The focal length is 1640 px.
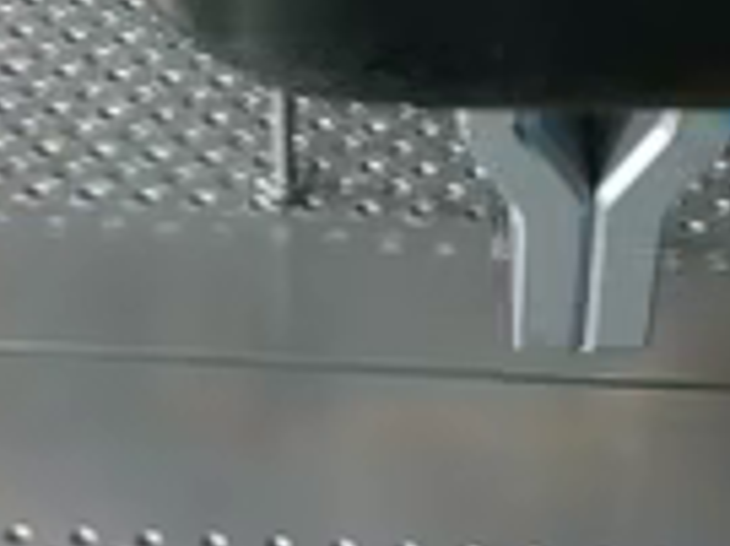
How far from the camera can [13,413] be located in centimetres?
54.4

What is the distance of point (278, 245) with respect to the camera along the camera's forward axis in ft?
1.936

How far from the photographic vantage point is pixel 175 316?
570 millimetres

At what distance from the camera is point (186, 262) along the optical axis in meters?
0.585

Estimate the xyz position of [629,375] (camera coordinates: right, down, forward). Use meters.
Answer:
(0.090, 0.035, 0.558)

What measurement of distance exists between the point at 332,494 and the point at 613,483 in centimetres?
9.1

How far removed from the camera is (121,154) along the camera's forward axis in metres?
0.615

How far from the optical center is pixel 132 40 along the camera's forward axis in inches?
25.62

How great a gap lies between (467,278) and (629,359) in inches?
2.54

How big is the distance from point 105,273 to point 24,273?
2.8 centimetres

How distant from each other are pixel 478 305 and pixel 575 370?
0.042 metres

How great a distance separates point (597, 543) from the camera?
20.40 inches

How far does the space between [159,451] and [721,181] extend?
234mm

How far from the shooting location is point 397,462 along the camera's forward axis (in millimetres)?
535

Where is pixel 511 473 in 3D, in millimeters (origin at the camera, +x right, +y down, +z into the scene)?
(47, 65, 533)

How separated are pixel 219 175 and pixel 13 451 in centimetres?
13.2

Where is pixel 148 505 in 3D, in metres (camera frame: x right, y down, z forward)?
(-0.068, 0.073, 0.524)

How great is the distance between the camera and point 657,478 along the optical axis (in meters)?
0.533
